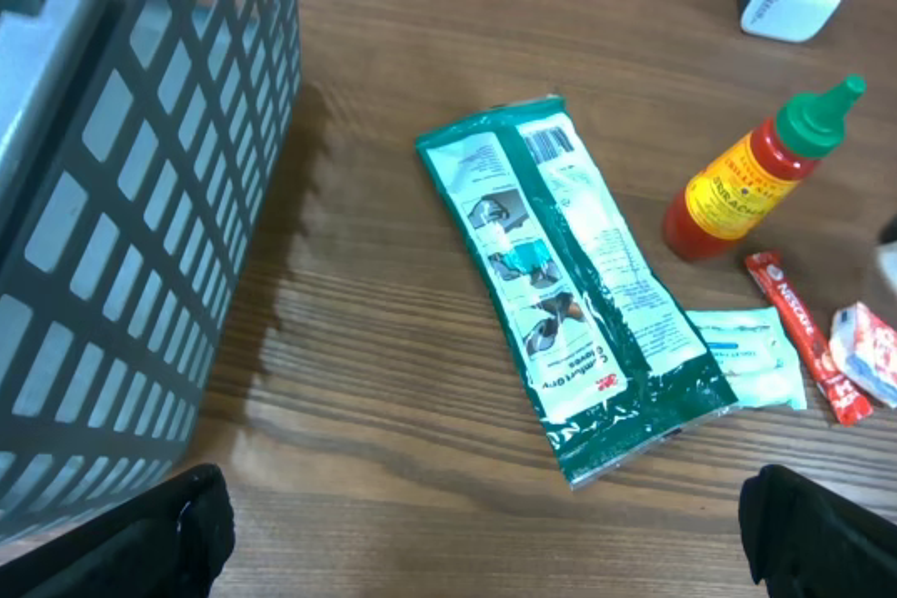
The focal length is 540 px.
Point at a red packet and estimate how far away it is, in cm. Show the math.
Position in the image: (851, 406)
Endpoints: (759, 254), (858, 418)
Apparent size = √((858 − 759)² + (418 − 254)²) = 192 px
Real size ≈ 15.1 cm
Depth = focal length × real size ÷ apparent size = 540 × 15.1 ÷ 192 = 42.5 cm
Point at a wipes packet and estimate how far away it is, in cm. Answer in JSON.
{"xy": [623, 383], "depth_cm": 37.4}
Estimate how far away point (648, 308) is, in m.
0.40
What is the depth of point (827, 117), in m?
0.32
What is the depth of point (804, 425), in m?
0.42
